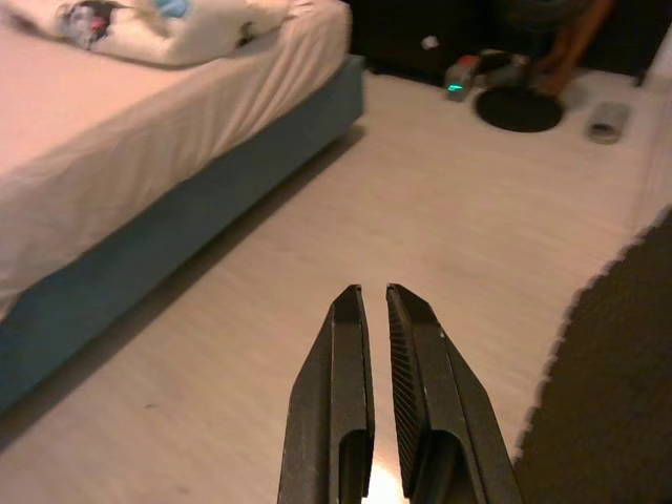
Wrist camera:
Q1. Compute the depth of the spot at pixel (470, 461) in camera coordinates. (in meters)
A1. about 0.067 m

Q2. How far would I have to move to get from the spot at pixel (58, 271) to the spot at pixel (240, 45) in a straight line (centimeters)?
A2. about 58.2 cm

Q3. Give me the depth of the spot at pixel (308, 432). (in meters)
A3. about 0.067 m

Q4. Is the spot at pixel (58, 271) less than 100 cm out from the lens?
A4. yes

